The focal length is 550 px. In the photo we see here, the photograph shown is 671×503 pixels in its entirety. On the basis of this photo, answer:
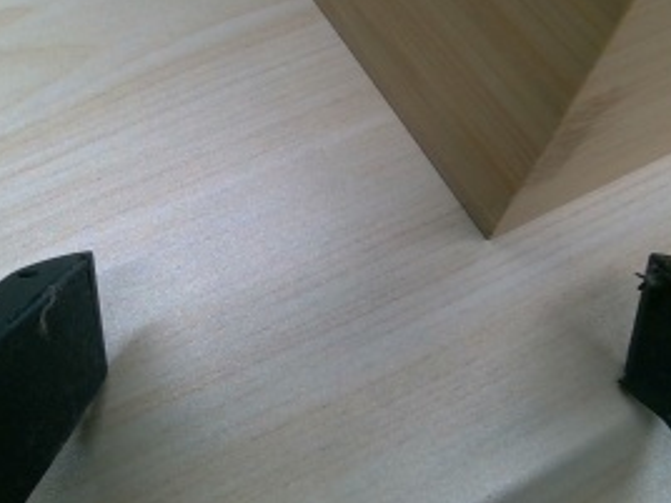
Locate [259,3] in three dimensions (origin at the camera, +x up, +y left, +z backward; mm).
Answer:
(63, 20, -136)

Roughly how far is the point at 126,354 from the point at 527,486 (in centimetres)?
7.1

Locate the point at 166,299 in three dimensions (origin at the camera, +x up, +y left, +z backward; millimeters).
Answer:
(-9, 32, -101)

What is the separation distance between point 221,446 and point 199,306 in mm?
25

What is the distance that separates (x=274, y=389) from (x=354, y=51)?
0.08 meters

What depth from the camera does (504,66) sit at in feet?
0.26

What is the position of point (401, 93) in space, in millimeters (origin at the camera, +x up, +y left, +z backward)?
(33, -14, -113)

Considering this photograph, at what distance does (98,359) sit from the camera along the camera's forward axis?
3.35 inches

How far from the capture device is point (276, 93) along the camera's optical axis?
123mm

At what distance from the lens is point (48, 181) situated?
112 millimetres

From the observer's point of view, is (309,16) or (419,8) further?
(309,16)

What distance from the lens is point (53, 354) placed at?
70 millimetres

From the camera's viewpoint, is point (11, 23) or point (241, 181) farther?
point (11, 23)

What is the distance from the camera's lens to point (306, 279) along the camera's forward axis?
4.04 inches

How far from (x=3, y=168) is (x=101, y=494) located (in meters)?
0.07

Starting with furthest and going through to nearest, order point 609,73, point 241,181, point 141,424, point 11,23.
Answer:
point 11,23 → point 241,181 → point 141,424 → point 609,73

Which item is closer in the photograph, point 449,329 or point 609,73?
point 609,73

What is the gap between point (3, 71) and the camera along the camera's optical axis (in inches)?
4.95

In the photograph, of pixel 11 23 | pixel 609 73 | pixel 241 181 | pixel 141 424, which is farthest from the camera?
pixel 11 23

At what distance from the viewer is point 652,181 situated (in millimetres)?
113

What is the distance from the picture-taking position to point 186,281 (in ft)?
0.34

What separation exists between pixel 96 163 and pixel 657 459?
0.388 ft

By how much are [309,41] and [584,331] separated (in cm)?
8.9
